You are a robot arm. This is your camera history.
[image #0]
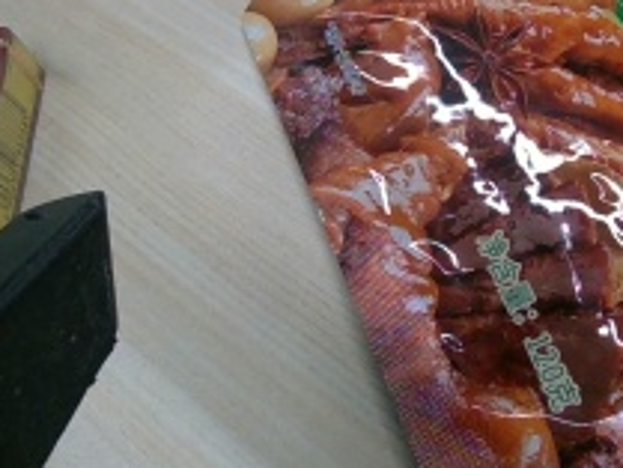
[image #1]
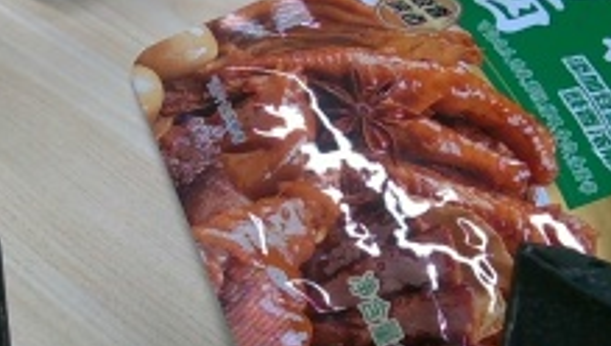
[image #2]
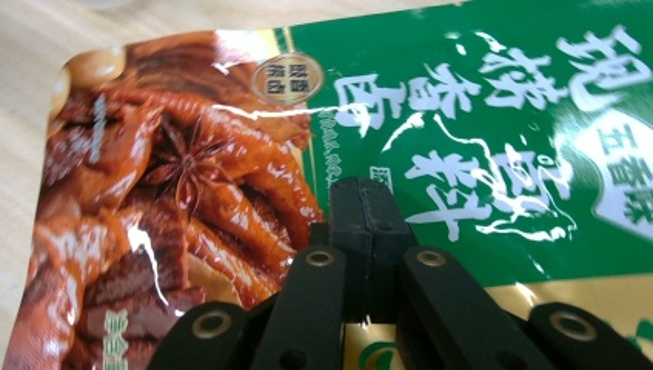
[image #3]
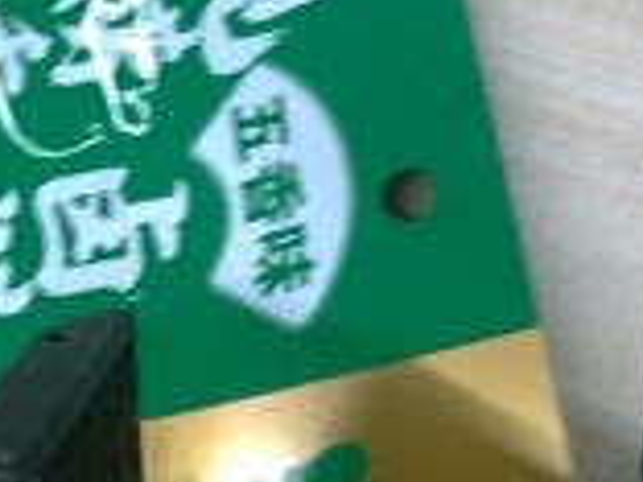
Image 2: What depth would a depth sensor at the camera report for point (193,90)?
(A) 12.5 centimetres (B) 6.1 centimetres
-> (A) 12.5 centimetres
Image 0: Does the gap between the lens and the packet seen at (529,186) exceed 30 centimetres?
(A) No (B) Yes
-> (A) No
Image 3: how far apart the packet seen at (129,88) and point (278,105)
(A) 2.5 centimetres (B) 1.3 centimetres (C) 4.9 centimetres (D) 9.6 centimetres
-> (A) 2.5 centimetres
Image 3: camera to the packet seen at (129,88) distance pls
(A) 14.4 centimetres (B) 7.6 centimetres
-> (A) 14.4 centimetres
